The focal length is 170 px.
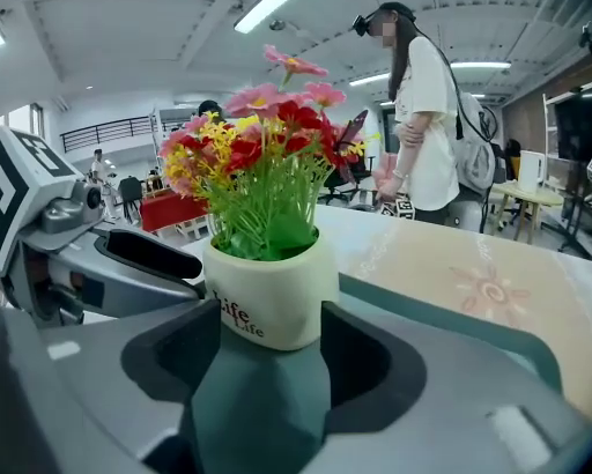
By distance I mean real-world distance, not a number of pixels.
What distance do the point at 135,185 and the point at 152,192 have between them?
157.5 cm

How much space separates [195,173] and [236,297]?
95mm

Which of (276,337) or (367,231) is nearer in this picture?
(276,337)

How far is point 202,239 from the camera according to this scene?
1.089ft

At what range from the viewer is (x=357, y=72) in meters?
3.143

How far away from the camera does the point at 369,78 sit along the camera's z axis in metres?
2.793

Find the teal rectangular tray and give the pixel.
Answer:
(453,320)

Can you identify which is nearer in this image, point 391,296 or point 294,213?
point 294,213

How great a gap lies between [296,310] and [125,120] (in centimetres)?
944.7

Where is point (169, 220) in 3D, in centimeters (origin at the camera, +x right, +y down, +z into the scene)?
(-107.4, -12.5, 125.5)

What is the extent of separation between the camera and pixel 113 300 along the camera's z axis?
6.3 cm

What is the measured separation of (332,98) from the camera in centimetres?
9.4

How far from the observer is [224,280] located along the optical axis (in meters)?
0.120

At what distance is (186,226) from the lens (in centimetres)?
212.4

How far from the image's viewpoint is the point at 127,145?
474.3 centimetres

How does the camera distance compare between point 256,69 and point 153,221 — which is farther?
point 256,69

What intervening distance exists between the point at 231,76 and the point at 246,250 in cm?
407.1

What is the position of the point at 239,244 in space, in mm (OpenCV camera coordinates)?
(-39, 6, 120)
